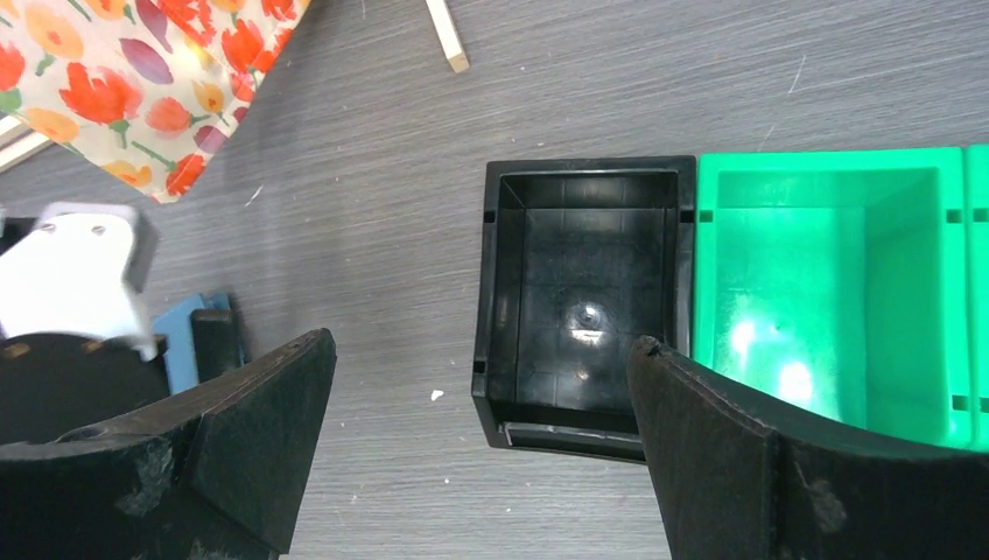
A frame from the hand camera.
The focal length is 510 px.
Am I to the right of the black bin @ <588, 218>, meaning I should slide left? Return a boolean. False
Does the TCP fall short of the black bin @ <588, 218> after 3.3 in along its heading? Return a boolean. True
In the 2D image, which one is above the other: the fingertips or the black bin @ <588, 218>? The black bin @ <588, 218>
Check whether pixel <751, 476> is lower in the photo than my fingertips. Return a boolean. True
